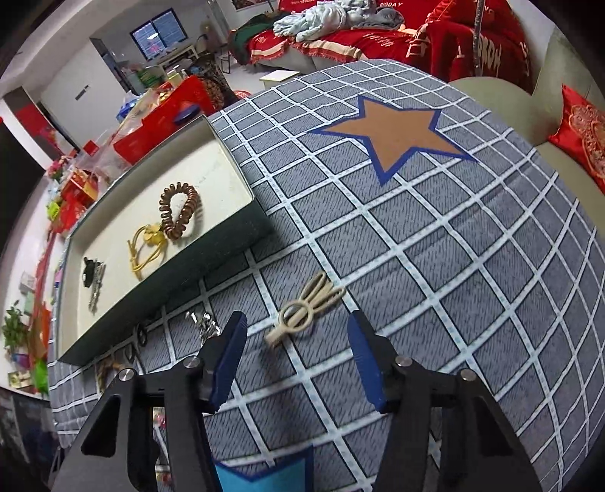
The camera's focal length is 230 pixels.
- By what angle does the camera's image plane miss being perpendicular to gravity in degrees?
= 32
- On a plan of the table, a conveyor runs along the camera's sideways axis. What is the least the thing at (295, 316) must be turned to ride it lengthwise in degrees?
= 45
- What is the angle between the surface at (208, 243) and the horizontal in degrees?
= 90
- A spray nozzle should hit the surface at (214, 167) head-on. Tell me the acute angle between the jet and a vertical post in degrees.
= 1
